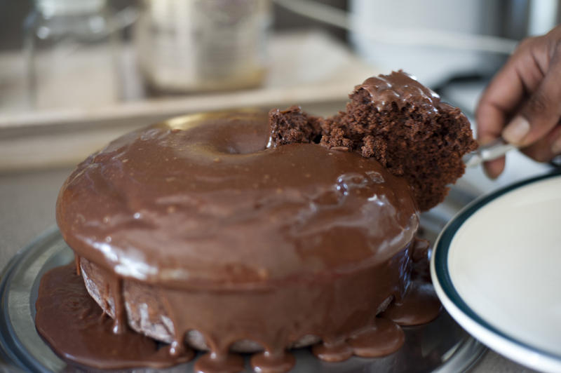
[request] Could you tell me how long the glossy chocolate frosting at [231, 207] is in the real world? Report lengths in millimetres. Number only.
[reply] 207
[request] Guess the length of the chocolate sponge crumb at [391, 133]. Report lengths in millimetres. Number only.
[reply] 133
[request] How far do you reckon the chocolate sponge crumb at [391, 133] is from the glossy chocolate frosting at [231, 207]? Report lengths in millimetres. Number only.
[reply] 128
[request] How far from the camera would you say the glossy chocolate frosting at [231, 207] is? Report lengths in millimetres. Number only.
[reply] 476
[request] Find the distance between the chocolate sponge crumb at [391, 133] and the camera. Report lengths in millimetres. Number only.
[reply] 542
